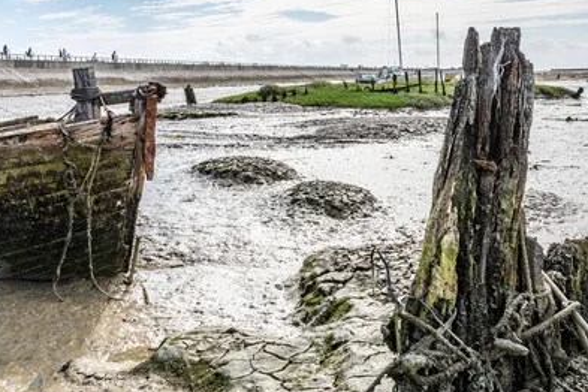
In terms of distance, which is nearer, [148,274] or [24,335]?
[24,335]

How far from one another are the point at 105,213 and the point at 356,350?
167 inches

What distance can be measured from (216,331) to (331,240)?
3.75 metres

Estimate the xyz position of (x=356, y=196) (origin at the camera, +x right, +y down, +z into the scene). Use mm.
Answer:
(1193, 7, 11027)

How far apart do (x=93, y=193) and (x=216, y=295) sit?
2094mm

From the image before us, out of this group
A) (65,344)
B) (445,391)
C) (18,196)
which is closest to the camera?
(445,391)

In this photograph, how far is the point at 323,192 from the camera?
36.4ft

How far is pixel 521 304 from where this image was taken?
13.4 feet

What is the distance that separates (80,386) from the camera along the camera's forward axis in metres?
5.07

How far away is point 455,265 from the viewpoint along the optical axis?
13.1 ft

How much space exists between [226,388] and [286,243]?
14.9 feet

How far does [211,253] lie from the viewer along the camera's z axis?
29.2 feet

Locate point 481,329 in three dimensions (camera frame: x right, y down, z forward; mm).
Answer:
(1266, 902, 3988)

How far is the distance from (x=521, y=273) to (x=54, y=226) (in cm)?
575

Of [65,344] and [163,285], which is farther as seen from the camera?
[163,285]

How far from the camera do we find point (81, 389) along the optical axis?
16.5ft

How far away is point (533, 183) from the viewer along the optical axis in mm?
12597

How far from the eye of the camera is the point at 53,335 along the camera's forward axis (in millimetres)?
6236

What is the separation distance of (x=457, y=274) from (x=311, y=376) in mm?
1574

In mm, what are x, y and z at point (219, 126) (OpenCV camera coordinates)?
(-3326, -3105, 25678)

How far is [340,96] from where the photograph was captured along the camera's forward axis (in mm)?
36808

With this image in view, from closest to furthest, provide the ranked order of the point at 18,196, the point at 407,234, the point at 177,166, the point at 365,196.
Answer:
1. the point at 18,196
2. the point at 407,234
3. the point at 365,196
4. the point at 177,166
